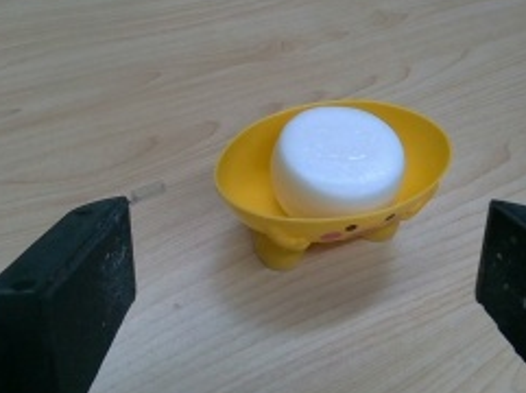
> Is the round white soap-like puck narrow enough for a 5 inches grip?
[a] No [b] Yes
[b]
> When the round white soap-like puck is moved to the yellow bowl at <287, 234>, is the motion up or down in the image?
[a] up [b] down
[b]
